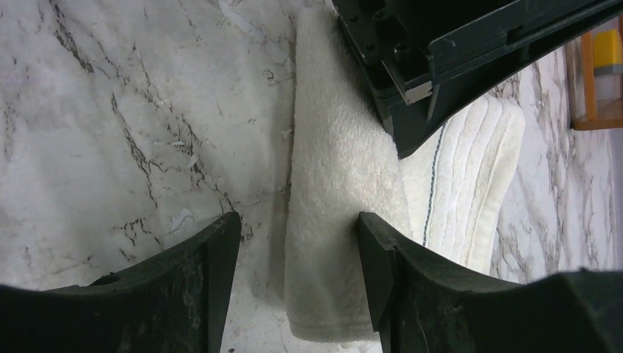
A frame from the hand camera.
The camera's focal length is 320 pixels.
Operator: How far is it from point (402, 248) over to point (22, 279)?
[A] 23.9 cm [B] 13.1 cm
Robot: [B]
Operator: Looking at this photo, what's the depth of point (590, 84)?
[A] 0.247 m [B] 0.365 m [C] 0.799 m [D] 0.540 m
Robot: [B]
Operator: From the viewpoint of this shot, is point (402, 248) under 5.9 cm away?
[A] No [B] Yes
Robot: [A]
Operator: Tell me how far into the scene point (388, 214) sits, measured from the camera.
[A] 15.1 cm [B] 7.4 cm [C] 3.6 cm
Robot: [A]
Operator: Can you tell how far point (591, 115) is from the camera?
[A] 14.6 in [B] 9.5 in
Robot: [A]
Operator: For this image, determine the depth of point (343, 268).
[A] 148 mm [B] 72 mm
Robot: [A]
